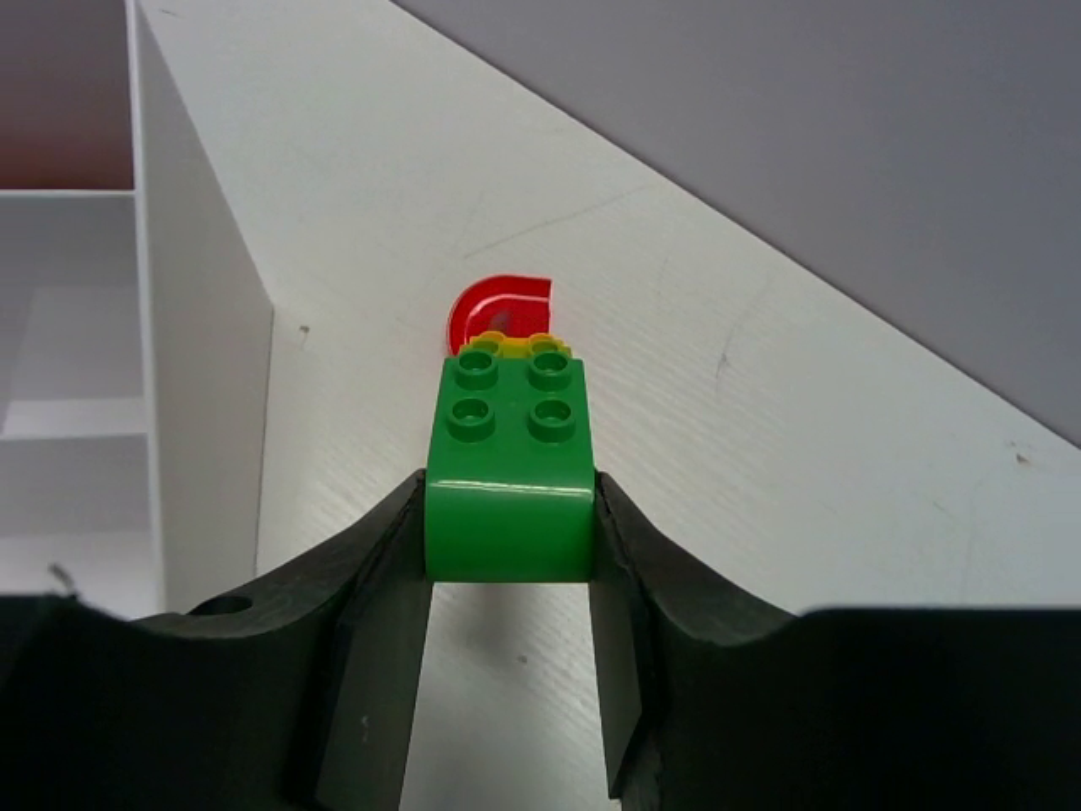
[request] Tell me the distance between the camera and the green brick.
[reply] approx. 4.9 inches
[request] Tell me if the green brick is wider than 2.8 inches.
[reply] no
